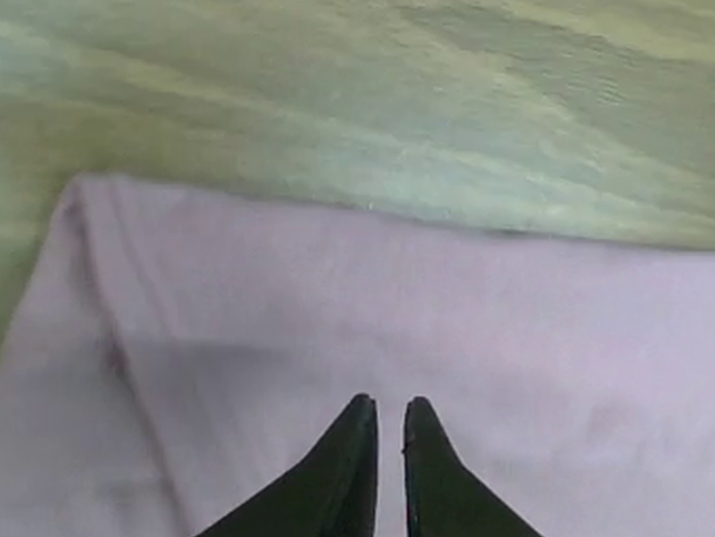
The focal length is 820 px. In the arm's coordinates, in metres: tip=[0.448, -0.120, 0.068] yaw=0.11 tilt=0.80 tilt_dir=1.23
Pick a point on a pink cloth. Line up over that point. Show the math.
Pink cloth: pixel (661, 405)
Going straight down, the gripper lands at: (311, 359)
Gap right in the image ≈ 0.102 m
Gap up in the image ≈ -0.024 m
Image right, in the arm's axes = (cos(yaw), sin(yaw)) = (cos(0.11), sin(0.11)) = (0.994, 0.110)
Image up, in the arm's axes = (-sin(yaw), cos(yaw)) = (-0.110, 0.994)
Move = gap right · image right + gap up · image up = 0.102 · (0.994, 0.110) + (-0.024) · (-0.110, 0.994) = (0.104, -0.013) m
Target = tip + move = (0.448, -0.120) + (0.104, -0.013) = (0.552, -0.133) m
Distance to move = √(0.104² + (-0.013)²) = 0.105 m
Lined up to begin with (within 0.02 m)? 0.105 ≥ 0.02, so no
